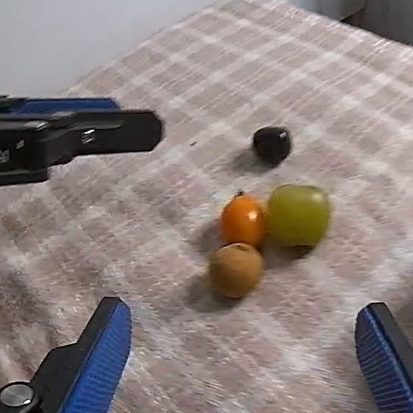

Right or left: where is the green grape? Right
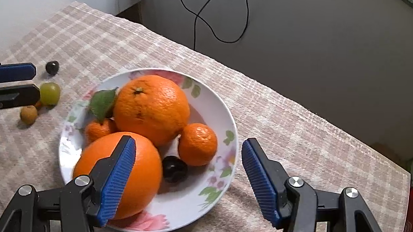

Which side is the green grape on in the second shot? Left
